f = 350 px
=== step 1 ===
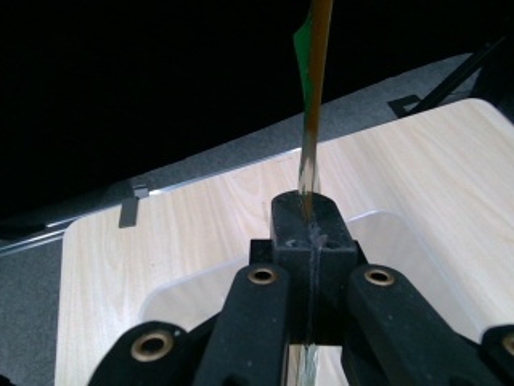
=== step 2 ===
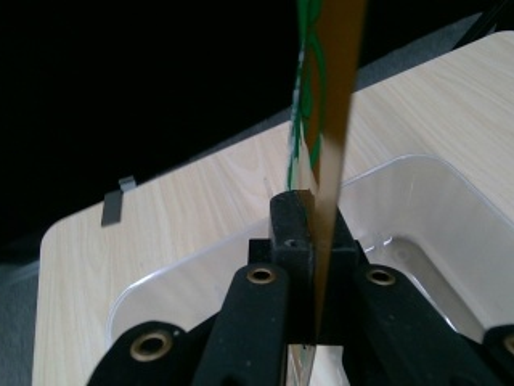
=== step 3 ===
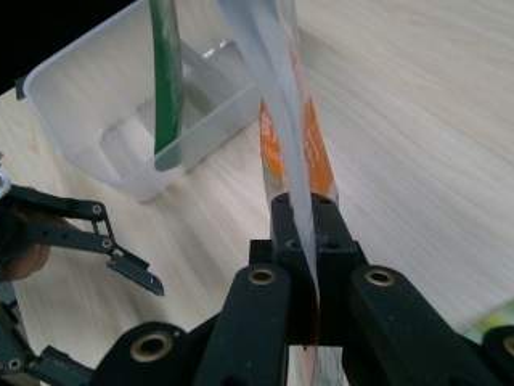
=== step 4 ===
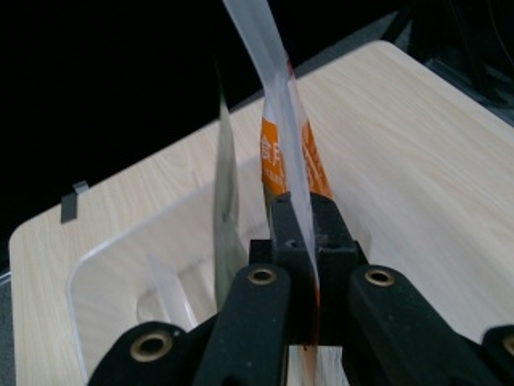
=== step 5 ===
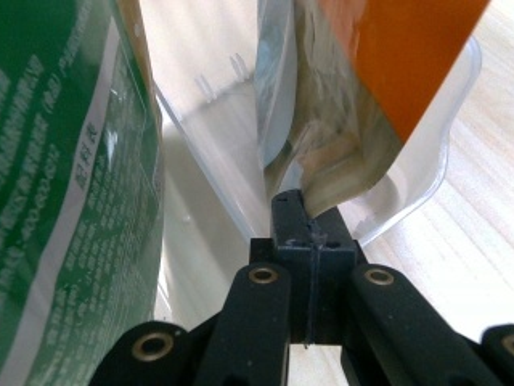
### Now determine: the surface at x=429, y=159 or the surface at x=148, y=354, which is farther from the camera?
surface at x=429, y=159

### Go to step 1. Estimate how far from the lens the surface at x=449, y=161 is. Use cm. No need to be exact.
43

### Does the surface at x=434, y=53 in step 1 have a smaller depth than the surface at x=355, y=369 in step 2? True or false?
false

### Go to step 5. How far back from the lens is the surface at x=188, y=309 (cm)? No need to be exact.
18

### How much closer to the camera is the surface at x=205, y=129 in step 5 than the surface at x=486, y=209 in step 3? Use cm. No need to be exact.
5

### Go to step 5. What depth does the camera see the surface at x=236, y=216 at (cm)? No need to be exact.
19

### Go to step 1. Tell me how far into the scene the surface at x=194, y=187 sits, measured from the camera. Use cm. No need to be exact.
46

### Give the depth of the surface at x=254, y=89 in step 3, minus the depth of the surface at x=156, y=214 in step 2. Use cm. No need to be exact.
-5

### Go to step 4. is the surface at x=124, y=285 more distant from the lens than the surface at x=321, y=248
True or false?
true

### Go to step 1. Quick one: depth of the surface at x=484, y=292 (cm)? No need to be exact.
34

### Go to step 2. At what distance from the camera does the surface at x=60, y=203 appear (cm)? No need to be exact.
102

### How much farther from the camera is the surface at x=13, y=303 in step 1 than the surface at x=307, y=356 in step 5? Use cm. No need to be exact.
94

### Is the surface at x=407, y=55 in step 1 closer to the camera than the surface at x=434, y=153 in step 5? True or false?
false

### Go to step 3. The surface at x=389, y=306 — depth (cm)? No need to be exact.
6

